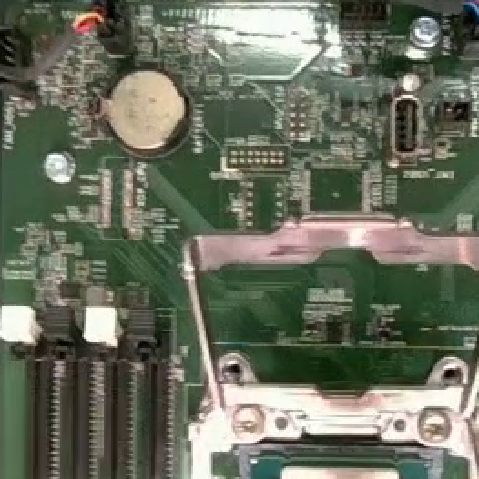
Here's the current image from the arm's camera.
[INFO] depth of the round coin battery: 181mm
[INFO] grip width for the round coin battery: 20mm
